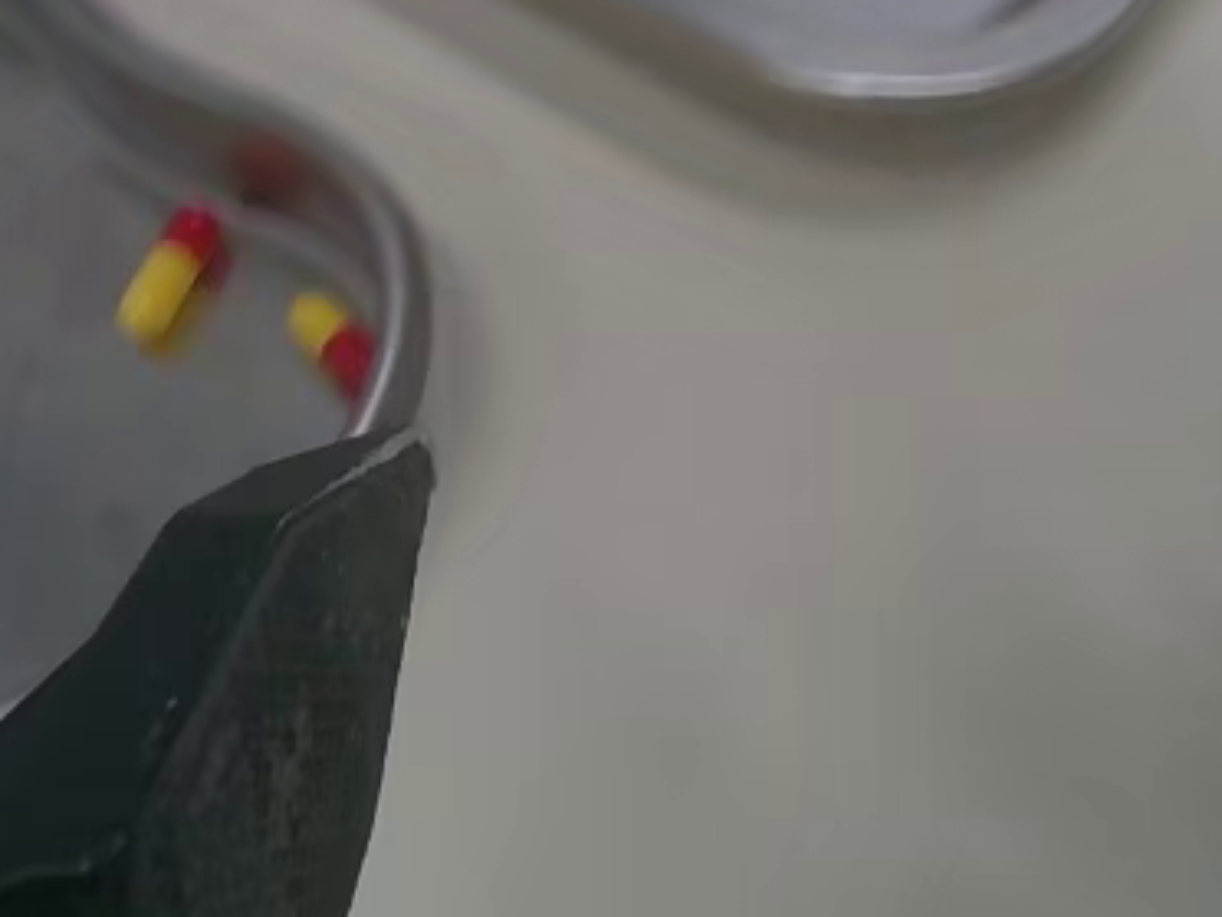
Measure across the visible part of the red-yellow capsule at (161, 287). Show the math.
Actual size ≈ 2.3 cm
Edge pixels: (129, 336), (211, 213)
Apparent size = sqrt((211 - 129)^2 + (336 - 213)^2) = 148 px
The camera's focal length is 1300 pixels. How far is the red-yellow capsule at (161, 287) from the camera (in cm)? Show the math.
Distance from the camera = focal length * actual size / apparent size = 1300 * 2.3 / 148 = 20.2 cm
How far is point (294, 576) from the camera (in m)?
0.072
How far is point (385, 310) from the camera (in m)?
0.169
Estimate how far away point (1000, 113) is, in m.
0.224
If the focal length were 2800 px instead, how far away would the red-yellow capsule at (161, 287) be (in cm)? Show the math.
Distance from the camera = focal length * actual size / apparent size = 2800 * 2.3 / 148 = 43.5 cm
